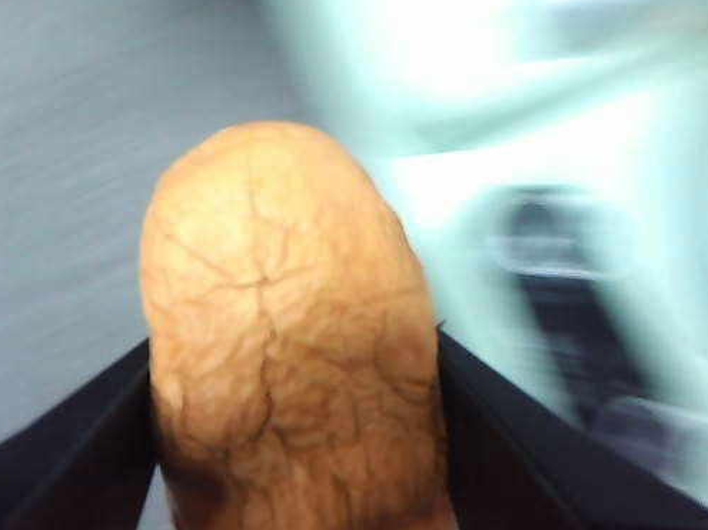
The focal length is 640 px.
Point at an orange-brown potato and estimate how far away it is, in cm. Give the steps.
Location: (288, 306)
Edges: (152, 349), (434, 324)
Size in pixels = √((434 − 152)² + (349 − 324)²) = 283 px
Physical size ≈ 4.6 cm
Distance from the camera = focal length × physical size ÷ size in pixels = 640 × 4.6 ÷ 283 = 10.4 cm
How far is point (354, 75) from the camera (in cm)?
23.9
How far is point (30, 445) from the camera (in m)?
0.082
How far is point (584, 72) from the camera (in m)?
0.243
